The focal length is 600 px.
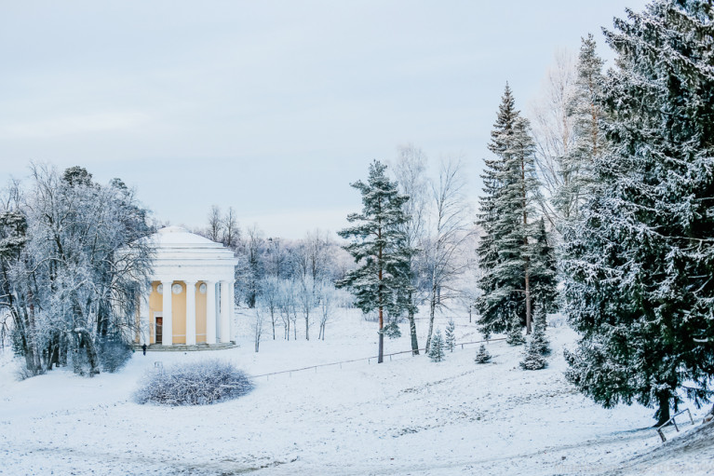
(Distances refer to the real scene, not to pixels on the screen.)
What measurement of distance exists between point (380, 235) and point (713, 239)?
2219 centimetres

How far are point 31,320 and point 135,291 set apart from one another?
512 centimetres

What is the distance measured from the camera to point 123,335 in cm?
3286

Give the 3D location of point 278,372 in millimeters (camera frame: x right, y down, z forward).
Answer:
(-4276, 7332, 32585)

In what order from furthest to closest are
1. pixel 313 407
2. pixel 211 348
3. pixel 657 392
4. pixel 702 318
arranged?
pixel 211 348, pixel 313 407, pixel 657 392, pixel 702 318

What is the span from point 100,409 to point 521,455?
1715 cm

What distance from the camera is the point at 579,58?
25998mm

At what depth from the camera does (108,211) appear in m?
30.6

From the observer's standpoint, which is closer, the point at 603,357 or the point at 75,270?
the point at 603,357

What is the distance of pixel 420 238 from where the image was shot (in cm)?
3347

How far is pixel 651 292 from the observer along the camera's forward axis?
34.7 feet

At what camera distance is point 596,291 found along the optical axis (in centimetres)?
1210

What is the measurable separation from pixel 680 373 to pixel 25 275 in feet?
90.8

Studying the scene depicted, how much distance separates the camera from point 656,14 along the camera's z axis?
40.1 feet

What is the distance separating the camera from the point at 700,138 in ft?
34.9

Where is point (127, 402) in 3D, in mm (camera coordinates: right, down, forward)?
(-9811, 7060, 25518)

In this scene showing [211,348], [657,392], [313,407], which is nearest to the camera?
[657,392]

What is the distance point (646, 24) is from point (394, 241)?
2122cm

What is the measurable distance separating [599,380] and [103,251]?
25.6m

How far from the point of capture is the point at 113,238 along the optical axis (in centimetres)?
3090

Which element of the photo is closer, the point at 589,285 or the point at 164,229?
the point at 589,285

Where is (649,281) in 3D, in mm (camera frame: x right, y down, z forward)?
(5411, 810, 11035)
